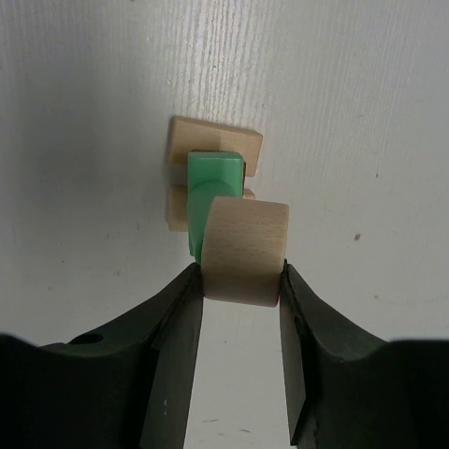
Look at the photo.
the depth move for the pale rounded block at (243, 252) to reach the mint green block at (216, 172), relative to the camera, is farther
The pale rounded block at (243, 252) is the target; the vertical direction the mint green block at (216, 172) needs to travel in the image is down.
